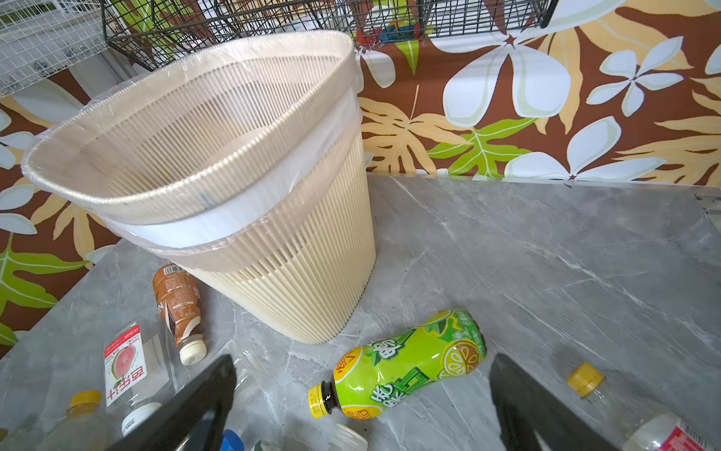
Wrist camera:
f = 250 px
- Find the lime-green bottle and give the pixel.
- (x=410, y=363)
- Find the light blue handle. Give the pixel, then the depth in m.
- This photo doesn't show any light blue handle.
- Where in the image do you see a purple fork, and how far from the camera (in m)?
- The camera can't see the purple fork from here.
